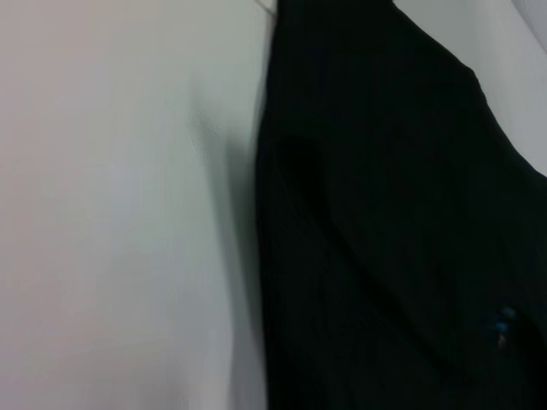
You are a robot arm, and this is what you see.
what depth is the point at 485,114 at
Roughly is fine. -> About 0.57 metres.
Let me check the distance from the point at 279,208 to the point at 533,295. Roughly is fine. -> That's roughly 0.32 metres.
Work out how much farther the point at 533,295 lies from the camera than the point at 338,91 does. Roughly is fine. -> 0.12 metres.
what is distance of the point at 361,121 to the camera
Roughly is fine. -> The camera is 0.37 metres from the point at 361,121.
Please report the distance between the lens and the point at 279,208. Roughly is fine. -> Close to 0.27 metres.
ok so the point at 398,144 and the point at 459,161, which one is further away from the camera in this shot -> The point at 459,161 is the farther one.
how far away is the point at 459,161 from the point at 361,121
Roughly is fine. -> ~0.15 metres
